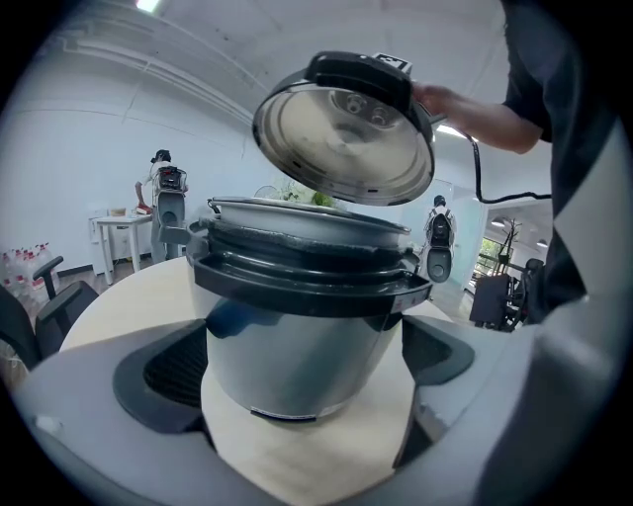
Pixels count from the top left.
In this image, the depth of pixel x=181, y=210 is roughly 139 centimetres.
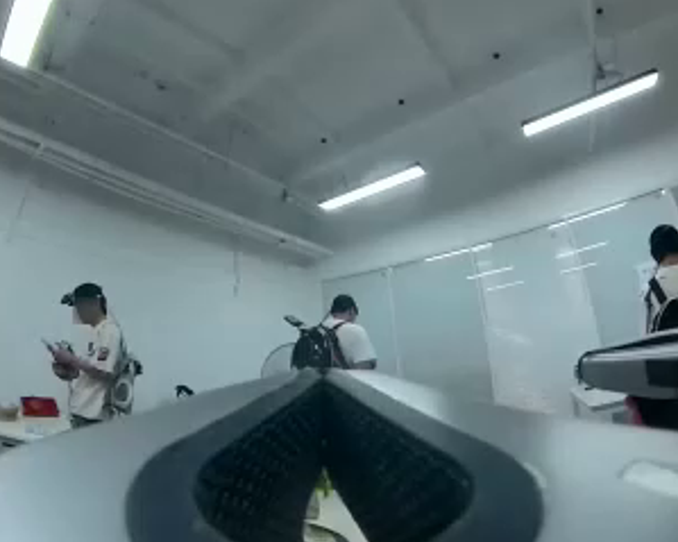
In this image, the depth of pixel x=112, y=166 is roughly 248 centimetres.
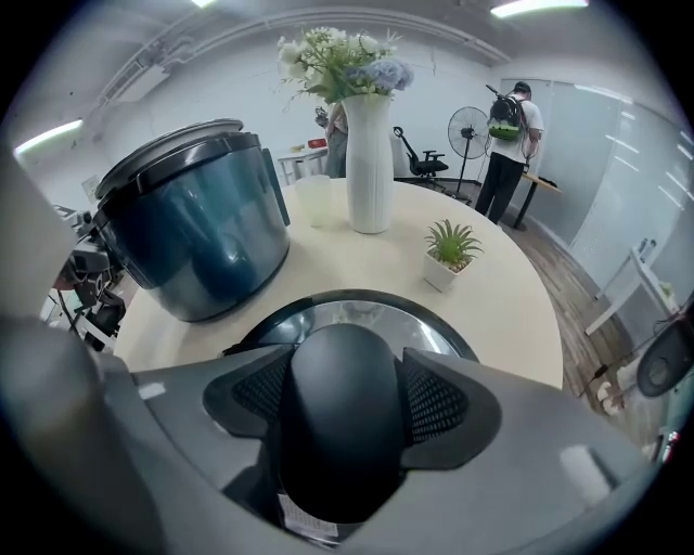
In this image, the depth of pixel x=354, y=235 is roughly 32 centimetres.
